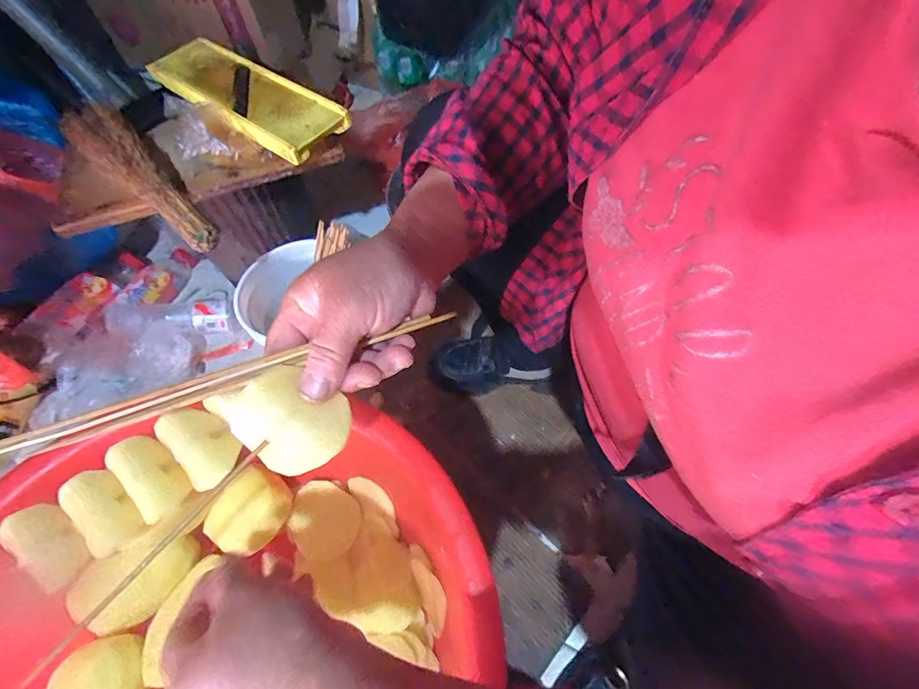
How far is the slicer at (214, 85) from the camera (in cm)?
56.9
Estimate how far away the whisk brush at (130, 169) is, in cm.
51.7
